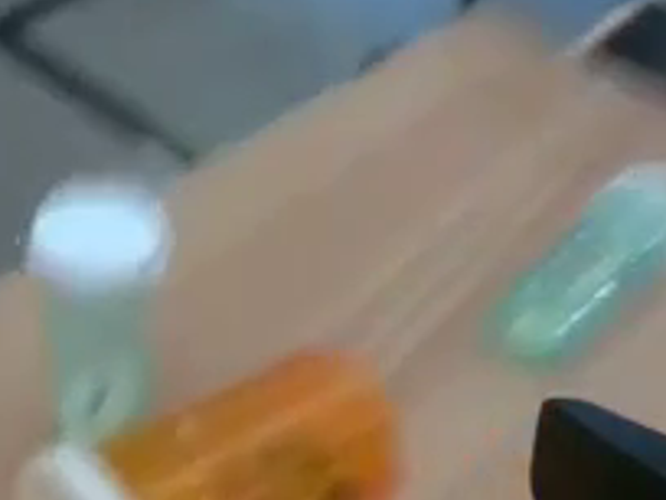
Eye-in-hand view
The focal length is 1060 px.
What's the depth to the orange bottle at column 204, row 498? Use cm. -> 19.4cm
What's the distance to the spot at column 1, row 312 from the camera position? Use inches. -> 10.3in
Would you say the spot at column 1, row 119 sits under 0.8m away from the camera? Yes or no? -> No
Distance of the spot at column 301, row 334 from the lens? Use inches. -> 10.8in
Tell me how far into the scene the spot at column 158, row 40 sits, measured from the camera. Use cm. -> 208.1cm
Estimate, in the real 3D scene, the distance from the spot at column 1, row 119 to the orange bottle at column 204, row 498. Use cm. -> 176.5cm
